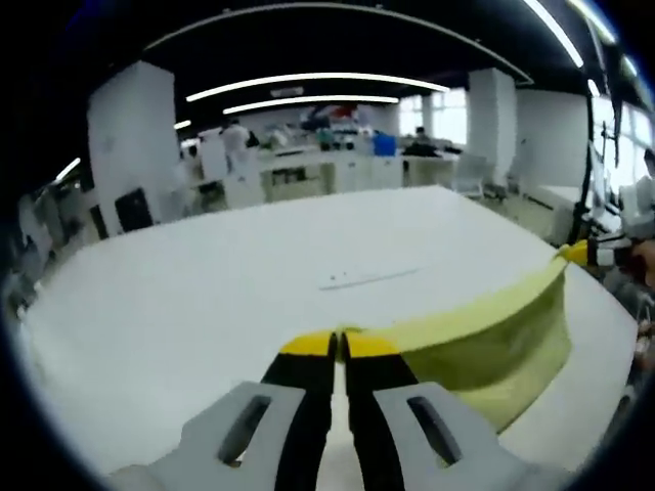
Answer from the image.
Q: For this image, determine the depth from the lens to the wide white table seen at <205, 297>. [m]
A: about 0.387 m
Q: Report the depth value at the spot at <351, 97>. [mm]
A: about 5243 mm
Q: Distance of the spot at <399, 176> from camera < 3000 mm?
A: yes
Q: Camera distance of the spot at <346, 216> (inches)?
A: about 28.5 in
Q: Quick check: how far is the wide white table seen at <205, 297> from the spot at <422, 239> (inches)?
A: about 21.5 in
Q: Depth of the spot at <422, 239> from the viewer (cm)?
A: about 55.3 cm
